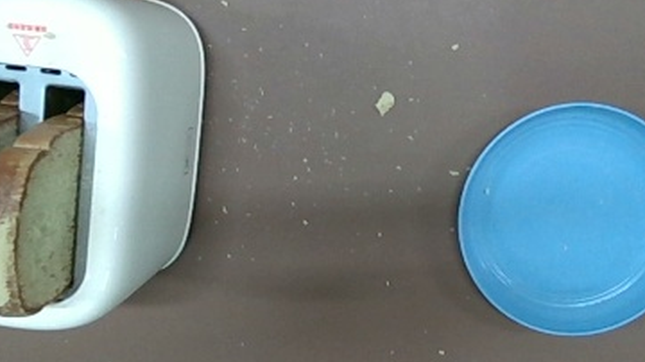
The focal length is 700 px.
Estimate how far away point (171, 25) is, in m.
0.52
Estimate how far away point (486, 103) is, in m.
0.59
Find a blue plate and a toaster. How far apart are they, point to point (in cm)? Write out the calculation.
Blue plate: at (577, 203), depth ~ 59.5 cm
Toaster: at (111, 51), depth ~ 42.9 cm
Difference across the image ~ 35.1 cm
Depth difference = 59.5 - 42.9 = 16.6 cm
Straight-line distance = sqrt(difference across the image**2 + depth difference**2) = sqrt(35.1**2 + 16.6**2) = 38.8 cm
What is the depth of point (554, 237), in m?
0.60
